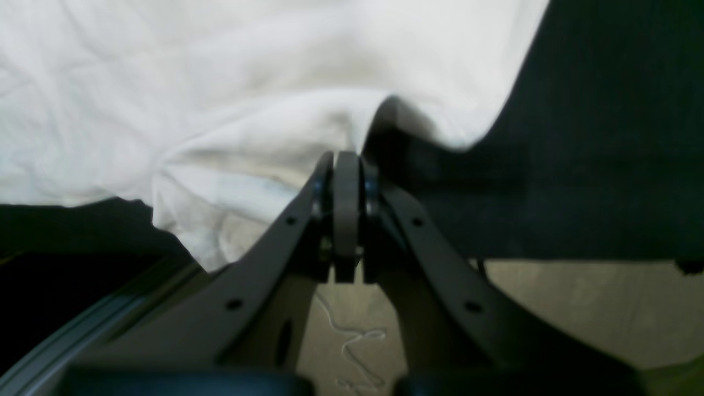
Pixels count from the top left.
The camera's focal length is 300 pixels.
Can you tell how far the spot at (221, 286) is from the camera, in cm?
About 6.3cm.
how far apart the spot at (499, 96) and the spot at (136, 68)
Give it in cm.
About 19.7cm.
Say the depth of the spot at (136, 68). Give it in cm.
About 17.3cm.
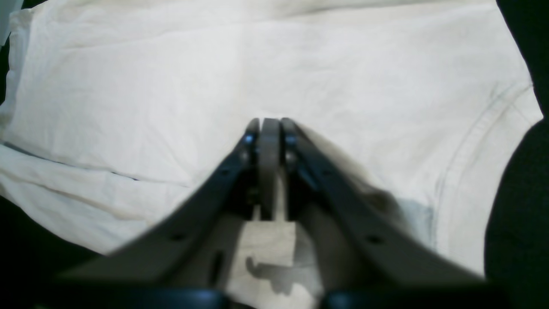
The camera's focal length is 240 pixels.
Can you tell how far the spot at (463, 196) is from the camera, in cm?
About 15.6cm.
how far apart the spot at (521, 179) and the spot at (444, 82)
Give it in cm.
About 8.1cm.
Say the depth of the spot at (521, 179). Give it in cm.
About 15.2cm.
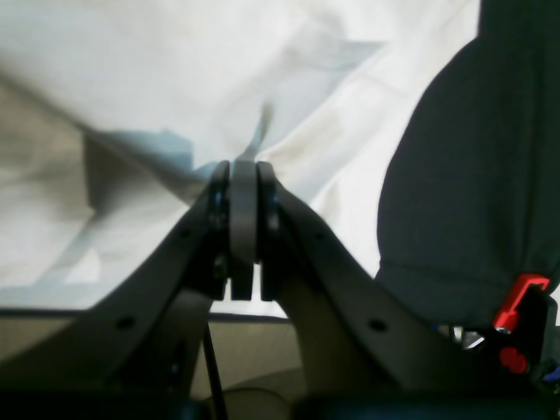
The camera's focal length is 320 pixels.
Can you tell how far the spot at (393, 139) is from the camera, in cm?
About 19.4cm.
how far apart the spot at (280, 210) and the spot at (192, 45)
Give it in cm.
About 9.2cm.
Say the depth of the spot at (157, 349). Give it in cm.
About 5.8cm.
